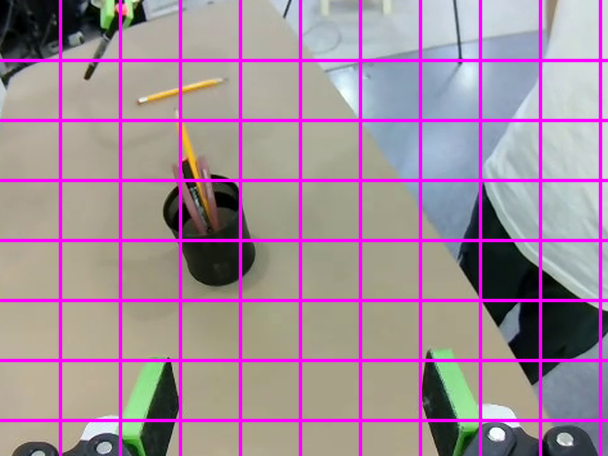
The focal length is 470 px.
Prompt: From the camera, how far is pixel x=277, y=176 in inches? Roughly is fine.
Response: 24 inches

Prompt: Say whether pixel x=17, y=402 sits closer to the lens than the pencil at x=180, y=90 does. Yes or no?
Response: yes

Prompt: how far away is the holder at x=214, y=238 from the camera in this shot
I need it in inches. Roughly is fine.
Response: 18 inches

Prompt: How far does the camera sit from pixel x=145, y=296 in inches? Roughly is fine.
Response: 21 inches

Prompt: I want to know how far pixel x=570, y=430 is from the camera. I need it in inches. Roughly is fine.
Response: 3 inches

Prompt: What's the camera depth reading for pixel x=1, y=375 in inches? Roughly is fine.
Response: 18 inches

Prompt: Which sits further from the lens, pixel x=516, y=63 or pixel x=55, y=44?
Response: pixel x=55, y=44

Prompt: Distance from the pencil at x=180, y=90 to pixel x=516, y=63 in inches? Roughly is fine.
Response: 89 inches

